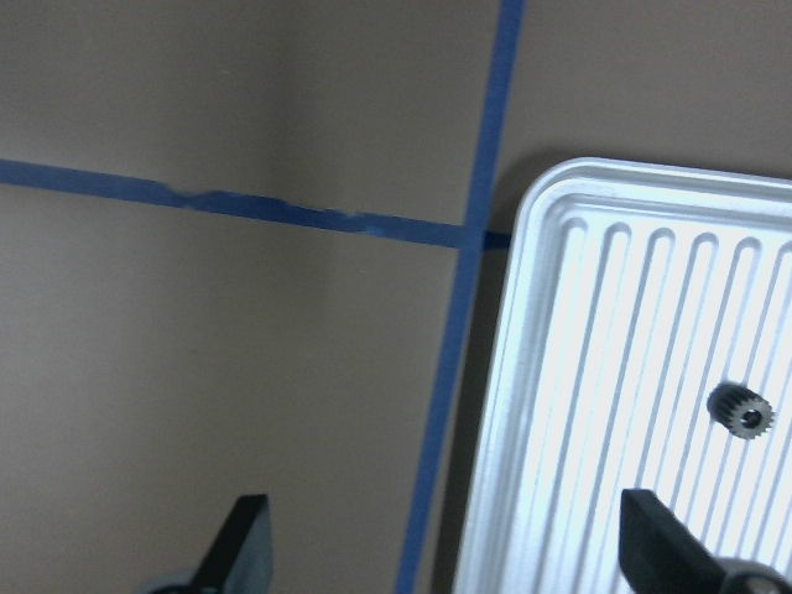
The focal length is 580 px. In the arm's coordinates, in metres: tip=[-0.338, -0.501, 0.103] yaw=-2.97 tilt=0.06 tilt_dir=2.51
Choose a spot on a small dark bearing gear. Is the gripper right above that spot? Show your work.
Small dark bearing gear: at (735, 407)
Spot straight below the gripper: (414, 386)
Gap right in the picture: about 0.144 m
Gap up in the picture: about -0.011 m
Picture right, in the arm's axes = (cos(yaw), sin(yaw)) = (cos(-2.97), sin(-2.97)) = (-0.985, -0.171)
Picture up, in the arm's axes = (-sin(yaw), cos(yaw)) = (0.171, -0.985)
Move = gap right * picture right + gap up * picture up = 0.144 * (-0.985, -0.171) + (-0.011) * (0.171, -0.985) = (-0.144, -0.014) m
Target = tip + move = (-0.338, -0.501) + (-0.144, -0.014) = (-0.482, -0.515) m
Length of the move = sqrt((-0.144)^2 + (-0.014)^2) = 0.145 m
Lined up (within 0.02 m)? 0.145 >= 0.02, so no
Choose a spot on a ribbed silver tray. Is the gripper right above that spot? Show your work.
Ribbed silver tray: at (647, 296)
Spot straight below the gripper: (414, 386)
Gap right in the picture: about 0.105 m
Gap up in the picture: about 0.040 m
Picture right, in the arm's axes = (cos(yaw), sin(yaw)) = (cos(-2.97), sin(-2.97)) = (-0.985, -0.171)
Picture up, in the arm's axes = (-sin(yaw), cos(yaw)) = (0.171, -0.985)
Move = gap right * picture right + gap up * picture up = 0.105 * (-0.985, -0.171) + 0.040 * (0.171, -0.985) = (-0.097, -0.057) m
Target = tip + move = (-0.338, -0.501) + (-0.097, -0.057) = (-0.435, -0.558) m
Length of the move = sqrt((-0.097)^2 + (-0.057)^2) = 0.113 m
Lined up (within 0.02 m)? 0.113 >= 0.02, so no
